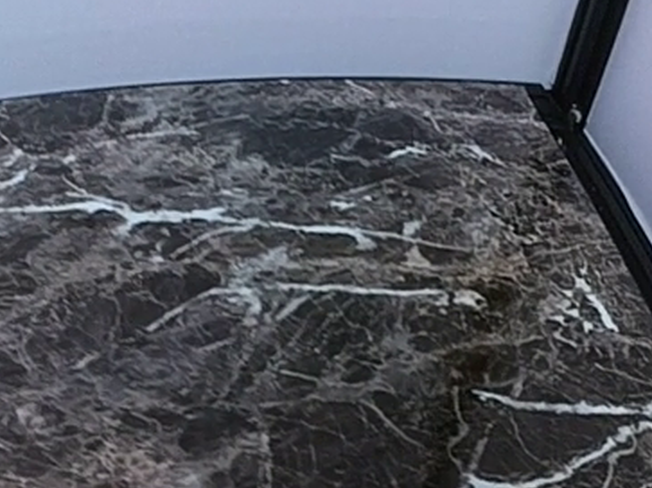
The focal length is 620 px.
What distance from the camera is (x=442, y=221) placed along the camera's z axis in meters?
0.35

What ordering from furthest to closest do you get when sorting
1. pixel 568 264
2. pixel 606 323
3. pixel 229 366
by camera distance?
pixel 568 264, pixel 606 323, pixel 229 366

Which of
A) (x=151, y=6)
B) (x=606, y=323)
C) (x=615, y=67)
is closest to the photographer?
(x=606, y=323)

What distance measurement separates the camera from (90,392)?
10.18 inches

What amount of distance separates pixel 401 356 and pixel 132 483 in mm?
133

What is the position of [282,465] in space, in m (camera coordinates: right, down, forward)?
(-0.019, 0.089, 0.239)

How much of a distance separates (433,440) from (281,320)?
9.2 centimetres

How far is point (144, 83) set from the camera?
0.47 metres

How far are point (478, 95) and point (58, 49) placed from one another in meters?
0.33

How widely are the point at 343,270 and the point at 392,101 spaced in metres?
0.17

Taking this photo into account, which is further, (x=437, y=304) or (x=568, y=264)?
(x=568, y=264)

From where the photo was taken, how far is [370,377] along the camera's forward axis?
27.0cm

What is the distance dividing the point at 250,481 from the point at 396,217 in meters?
0.17

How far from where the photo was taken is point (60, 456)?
23.5cm

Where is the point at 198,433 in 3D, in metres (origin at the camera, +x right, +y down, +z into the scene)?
(-0.055, 0.078, 0.247)

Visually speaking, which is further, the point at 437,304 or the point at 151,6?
the point at 151,6

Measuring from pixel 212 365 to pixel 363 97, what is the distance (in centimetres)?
24.3

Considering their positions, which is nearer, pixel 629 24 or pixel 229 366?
pixel 229 366

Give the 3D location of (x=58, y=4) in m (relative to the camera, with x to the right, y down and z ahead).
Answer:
(-0.204, -0.181, 0.414)

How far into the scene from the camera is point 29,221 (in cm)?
33.5

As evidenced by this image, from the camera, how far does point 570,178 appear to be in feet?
1.26

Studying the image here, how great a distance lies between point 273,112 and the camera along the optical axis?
419mm

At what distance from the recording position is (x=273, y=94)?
1.425ft
